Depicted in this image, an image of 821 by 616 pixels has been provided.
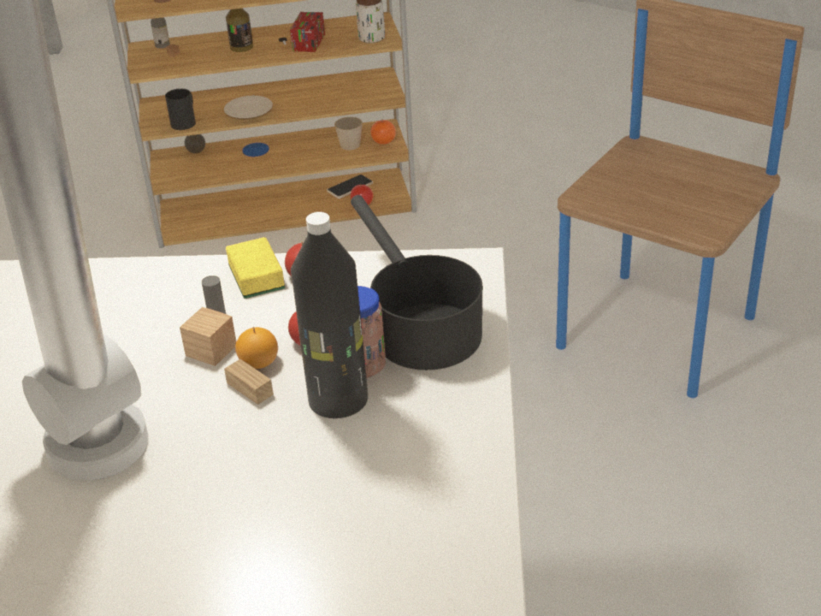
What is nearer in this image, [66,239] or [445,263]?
[66,239]

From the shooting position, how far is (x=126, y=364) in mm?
1603

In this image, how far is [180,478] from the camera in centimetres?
162.2

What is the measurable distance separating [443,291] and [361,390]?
268mm

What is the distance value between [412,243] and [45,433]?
210.6cm

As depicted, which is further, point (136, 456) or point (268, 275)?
point (268, 275)

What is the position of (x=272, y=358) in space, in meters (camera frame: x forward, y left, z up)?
(1.785, 0.207, -0.076)

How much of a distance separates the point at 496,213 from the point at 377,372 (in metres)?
2.07

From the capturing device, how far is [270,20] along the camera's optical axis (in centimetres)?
510.2

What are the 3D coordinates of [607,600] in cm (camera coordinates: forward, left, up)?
(253.3, -41.9, -62.1)

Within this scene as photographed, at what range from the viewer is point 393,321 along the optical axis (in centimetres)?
174.2

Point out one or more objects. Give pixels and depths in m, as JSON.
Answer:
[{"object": "sponge", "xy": [255, 268], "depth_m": 1.951}, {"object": "block", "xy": [208, 335], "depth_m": 1.781}]

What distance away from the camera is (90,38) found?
16.527ft

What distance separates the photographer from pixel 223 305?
1.90m

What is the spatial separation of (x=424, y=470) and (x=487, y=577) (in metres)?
0.20

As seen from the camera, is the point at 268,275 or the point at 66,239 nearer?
the point at 66,239

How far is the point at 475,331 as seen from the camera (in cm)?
178.7

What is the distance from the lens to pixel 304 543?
1.52 m
